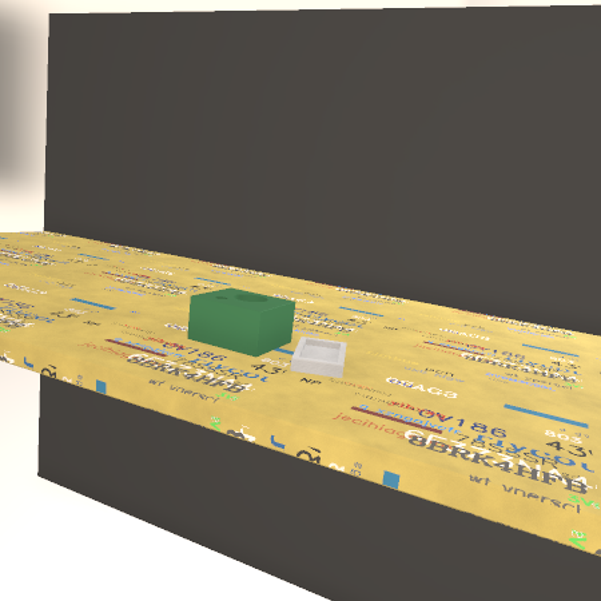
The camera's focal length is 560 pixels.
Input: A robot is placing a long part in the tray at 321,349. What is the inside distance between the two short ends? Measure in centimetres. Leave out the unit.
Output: 8.0
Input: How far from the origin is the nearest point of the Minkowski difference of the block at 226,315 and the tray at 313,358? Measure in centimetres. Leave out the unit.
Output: 2.0
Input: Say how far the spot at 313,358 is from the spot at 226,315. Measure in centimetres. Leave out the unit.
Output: 11.6
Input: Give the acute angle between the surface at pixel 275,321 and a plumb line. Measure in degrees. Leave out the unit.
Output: 0
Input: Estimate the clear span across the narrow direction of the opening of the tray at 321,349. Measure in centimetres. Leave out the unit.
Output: 4.4
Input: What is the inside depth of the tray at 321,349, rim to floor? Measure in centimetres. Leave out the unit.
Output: 0.8
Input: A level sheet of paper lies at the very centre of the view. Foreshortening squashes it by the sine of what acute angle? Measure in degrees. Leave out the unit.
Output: 12
